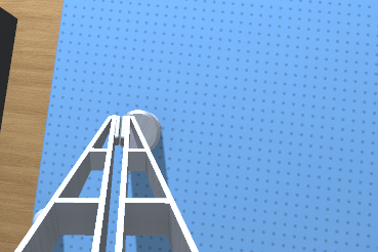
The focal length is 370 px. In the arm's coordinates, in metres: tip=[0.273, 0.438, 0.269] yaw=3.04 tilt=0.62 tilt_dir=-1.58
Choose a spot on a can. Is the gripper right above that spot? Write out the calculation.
Can: pixel (147, 128)
Where the gripper would land, going straight down: (147, 119)
Offset right in the image ≈ 0.000 m
Offset up in the image ≈ -0.011 m
Image right, in the arm's axes = (cos(yaw), sin(yaw)) = (cos(3.04), sin(3.04)) = (-0.995, 0.101)
Image up, in the arm's axes = (-sin(yaw), cos(yaw)) = (-0.101, -0.995)
Move = offset right · image right + offset up · image up = 0.000 · (-0.995, 0.101) + (-0.011) · (-0.101, -0.995) = (0.001, 0.011) m
Target = tip + move = (0.273, 0.438) + (0.001, 0.011) = (0.274, 0.449) m
Length of the move = √(0.001² + 0.011²) = 0.011 m
Lined up (within 0.02 m)? 0.011 < 0.02, so yes
